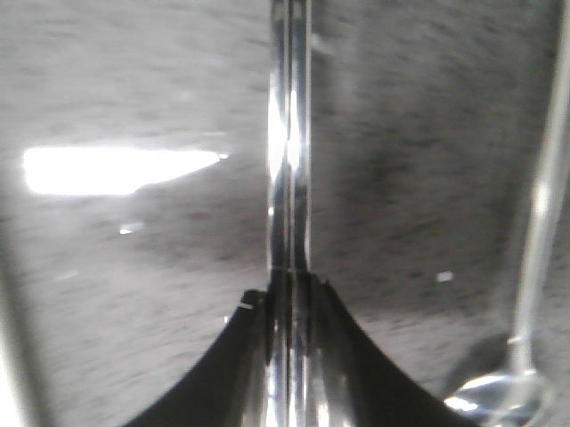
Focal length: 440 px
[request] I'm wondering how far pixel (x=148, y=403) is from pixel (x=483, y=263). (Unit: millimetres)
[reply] 123 mm.
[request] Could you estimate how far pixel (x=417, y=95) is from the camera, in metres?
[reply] 0.122 m.
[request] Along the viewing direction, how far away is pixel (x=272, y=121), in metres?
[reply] 0.123 m.
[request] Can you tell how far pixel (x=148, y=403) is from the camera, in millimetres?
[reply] 156 mm.
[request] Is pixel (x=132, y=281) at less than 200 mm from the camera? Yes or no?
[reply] Yes.
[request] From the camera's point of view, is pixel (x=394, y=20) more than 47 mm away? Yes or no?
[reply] Yes.
